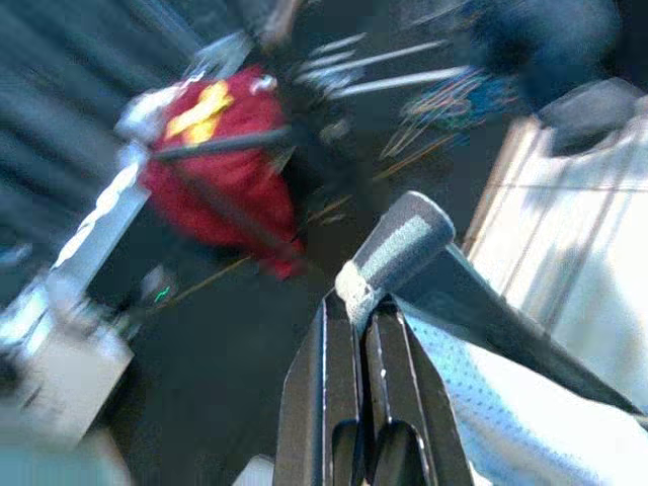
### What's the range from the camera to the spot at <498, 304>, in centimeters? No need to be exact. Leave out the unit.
13

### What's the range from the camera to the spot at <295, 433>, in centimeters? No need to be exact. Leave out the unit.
7

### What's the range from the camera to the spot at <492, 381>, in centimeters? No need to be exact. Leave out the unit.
11

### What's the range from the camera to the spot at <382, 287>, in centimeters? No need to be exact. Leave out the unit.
9

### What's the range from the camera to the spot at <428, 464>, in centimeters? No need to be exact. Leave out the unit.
6

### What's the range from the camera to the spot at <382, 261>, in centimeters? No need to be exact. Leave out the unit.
9

